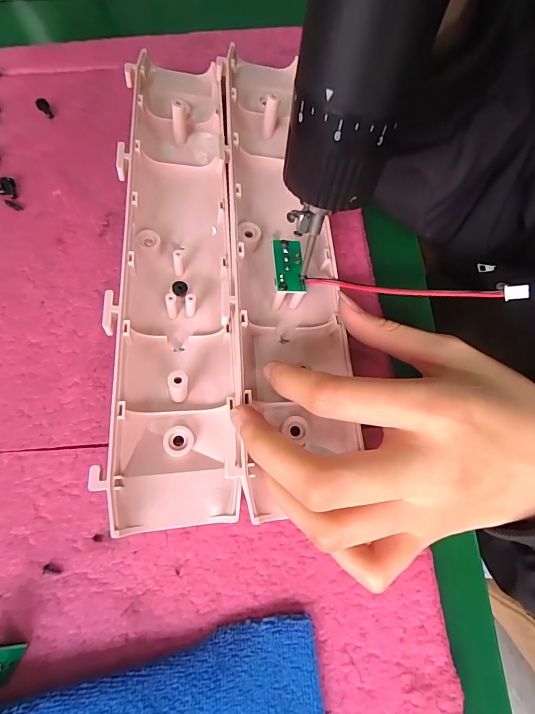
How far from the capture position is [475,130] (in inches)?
6.08

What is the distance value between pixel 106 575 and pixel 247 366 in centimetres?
10.5

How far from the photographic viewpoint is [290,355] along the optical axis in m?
0.185

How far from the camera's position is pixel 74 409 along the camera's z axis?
187 mm

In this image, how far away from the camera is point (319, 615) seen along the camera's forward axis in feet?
0.499

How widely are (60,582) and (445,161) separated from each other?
25.0 cm

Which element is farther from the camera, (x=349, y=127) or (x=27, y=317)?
(x=27, y=317)

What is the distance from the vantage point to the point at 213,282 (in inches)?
7.89

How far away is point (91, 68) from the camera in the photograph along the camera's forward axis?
0.877 ft

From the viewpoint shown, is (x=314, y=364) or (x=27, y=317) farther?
(x=27, y=317)

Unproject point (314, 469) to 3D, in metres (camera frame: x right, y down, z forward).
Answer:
(0.015, 0.034, 0.116)

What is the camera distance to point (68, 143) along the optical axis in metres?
0.245

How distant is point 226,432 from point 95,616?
0.286 feet

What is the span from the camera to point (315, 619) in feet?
0.496

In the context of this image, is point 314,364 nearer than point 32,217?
Yes

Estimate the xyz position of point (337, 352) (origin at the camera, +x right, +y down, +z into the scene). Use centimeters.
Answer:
(3.6, -0.3, 18.3)

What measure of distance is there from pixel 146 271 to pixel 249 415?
0.351ft

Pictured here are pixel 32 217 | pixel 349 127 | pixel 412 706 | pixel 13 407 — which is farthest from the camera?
pixel 32 217

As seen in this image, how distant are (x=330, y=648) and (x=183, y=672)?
0.055 metres

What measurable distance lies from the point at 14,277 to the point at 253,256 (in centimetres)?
13.4

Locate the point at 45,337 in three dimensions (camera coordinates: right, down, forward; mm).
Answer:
(-115, -11, 200)

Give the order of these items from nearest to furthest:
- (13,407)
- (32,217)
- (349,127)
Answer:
1. (349,127)
2. (13,407)
3. (32,217)

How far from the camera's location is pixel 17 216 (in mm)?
226
